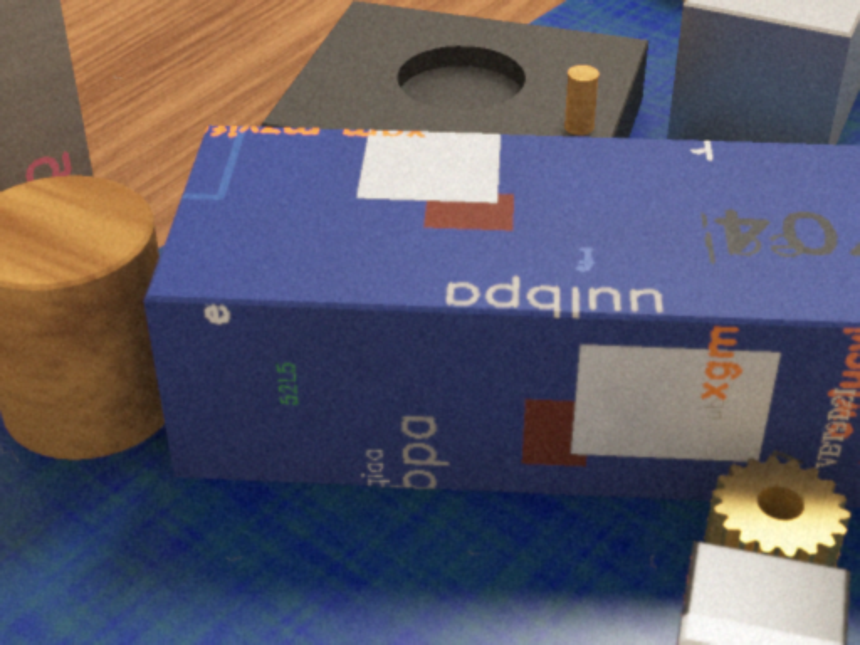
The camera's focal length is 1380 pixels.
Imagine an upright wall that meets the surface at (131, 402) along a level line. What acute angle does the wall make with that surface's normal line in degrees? 90
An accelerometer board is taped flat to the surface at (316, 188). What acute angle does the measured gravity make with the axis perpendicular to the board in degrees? 0
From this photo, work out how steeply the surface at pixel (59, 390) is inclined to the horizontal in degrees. 90
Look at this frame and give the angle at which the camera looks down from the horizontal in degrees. 40
